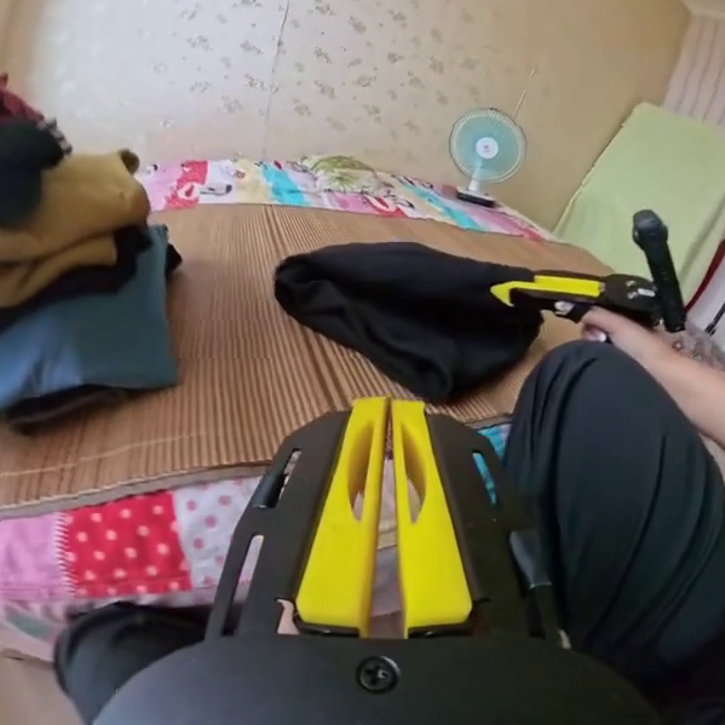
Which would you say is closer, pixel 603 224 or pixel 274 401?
pixel 274 401

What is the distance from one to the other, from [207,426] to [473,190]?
79.78 inches

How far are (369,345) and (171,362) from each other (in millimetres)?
273

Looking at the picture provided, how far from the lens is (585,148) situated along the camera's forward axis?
207.4cm

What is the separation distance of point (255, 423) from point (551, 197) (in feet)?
9.513

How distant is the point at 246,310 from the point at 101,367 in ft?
0.856

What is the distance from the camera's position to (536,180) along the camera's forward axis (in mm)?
2203

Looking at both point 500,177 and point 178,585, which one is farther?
point 500,177

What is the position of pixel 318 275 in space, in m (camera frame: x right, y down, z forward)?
(-0.070, -0.139, 0.540)

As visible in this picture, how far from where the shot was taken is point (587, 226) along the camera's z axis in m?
2.287

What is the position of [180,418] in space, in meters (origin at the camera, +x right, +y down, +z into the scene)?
(-0.208, 0.058, 0.359)

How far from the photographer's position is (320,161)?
156.4cm

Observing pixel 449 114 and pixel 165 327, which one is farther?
pixel 449 114

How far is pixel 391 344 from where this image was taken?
48.5 cm

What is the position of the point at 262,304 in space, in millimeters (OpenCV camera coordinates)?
(-169, -100, 567)

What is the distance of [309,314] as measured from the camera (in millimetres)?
539

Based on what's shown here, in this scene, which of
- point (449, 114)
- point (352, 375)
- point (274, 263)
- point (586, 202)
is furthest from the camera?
point (586, 202)

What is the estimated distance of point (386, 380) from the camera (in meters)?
0.465

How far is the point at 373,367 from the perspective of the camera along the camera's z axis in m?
0.482

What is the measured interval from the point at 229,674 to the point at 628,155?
323.7 centimetres

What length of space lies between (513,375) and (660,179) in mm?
2592

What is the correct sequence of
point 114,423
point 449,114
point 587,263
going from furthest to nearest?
point 449,114 > point 587,263 > point 114,423

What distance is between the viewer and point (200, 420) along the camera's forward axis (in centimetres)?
36.0
